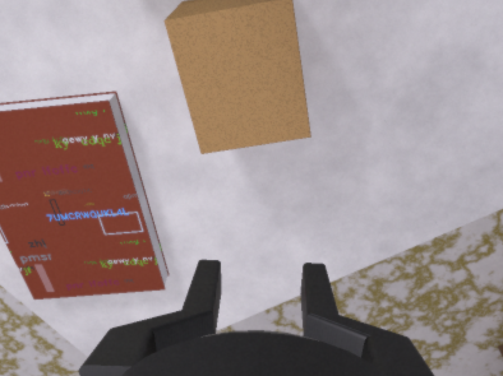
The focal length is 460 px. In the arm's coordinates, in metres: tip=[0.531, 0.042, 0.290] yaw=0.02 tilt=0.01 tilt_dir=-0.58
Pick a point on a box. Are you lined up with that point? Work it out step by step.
Box: pixel (240, 68)
Going straight down, the gripper lands at: (265, 66)
Gap right in the image ≈ -0.020 m
Gap up in the image ≈ -0.002 m
Image right, in the arm's axes = (cos(yaw), sin(yaw)) = (cos(0.02), sin(0.02)) = (1.000, 0.020)
Image up, in the arm's axes = (-sin(yaw), cos(yaw)) = (-0.020, 1.000)
Move = gap right × image right + gap up × image up = -0.020 × (1.000, 0.020) + (-0.002) × (-0.020, 1.000) = (-0.020, -0.002) m
New position = tip + move = (0.531, 0.042) + (-0.020, -0.002) = (0.511, 0.040) m
Distance to move = √((-0.020)² + (-0.002)²) = 0.02010 m
Lined up (within 0.02 m)? 0.02010 ≥ 0.02, so no
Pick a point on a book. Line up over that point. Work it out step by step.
Book: pixel (64, 193)
Going straight down, the gripper lands at: (265, 66)
Gap right in the image ≈ -0.214 m
Gap up in the image ≈ -0.162 m
Image right, in the arm's axes = (cos(yaw), sin(yaw)) = (cos(0.02), sin(0.02)) = (1.000, 0.020)
Image up, in the arm's axes = (-sin(yaw), cos(yaw)) = (-0.020, 1.000)
Move = gap right × image right + gap up × image up = -0.214 × (1.000, 0.020) + (-0.162) × (-0.020, 1.000) = (-0.211, -0.166) m
New position = tip + move = (0.531, 0.042) + (-0.211, -0.166) = (0.320, -0.124) m
Distance to move = √((-0.211)² + (-0.166)²) = 0.268 m
Already lined up (within 0.02 m)? 0.268 ≥ 0.02, so no
